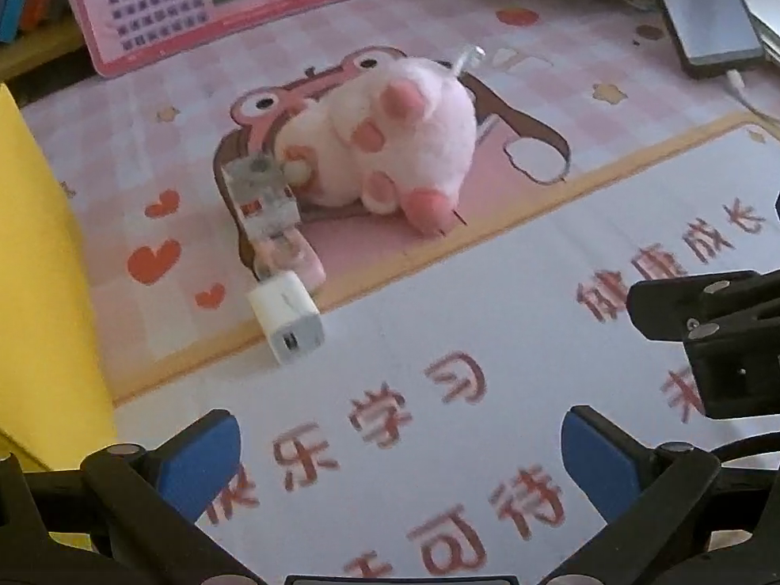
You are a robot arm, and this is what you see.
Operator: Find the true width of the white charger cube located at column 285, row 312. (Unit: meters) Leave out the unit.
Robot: 0.026
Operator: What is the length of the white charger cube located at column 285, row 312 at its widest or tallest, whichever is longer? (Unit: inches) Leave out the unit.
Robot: 1.5
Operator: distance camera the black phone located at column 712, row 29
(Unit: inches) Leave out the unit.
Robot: 15.4
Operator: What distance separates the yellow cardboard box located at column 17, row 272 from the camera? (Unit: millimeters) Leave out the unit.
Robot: 201
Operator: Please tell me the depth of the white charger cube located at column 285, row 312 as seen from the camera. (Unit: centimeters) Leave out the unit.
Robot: 25.6
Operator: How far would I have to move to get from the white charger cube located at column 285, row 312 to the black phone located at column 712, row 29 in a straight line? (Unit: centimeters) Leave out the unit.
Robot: 38.6
